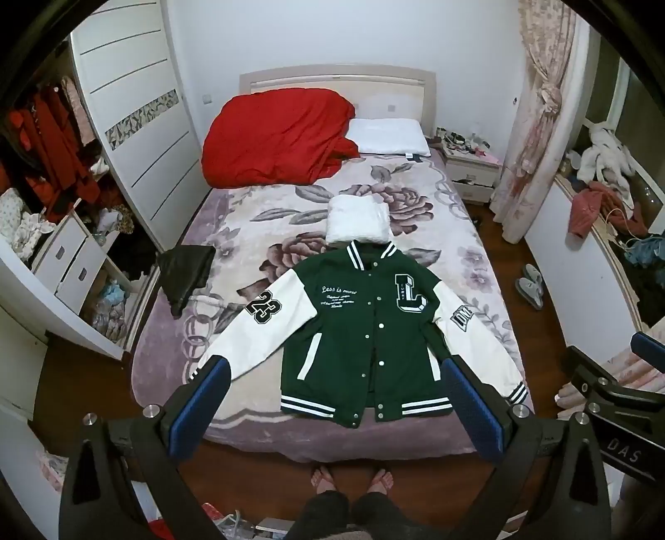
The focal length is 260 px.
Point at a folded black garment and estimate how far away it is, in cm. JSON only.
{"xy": [187, 270], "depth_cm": 88.3}
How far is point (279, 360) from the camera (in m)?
0.701
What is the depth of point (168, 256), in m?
0.907
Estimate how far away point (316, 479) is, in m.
0.803
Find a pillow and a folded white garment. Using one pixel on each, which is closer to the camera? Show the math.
Pillow: pixel (389, 135), depth ~ 138.1 cm
Folded white garment: pixel (360, 220), depth ~ 91.6 cm
Depths: 91.6 < 138.1
Closer to the camera: folded white garment
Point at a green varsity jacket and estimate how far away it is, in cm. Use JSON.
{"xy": [358, 328], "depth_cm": 72.5}
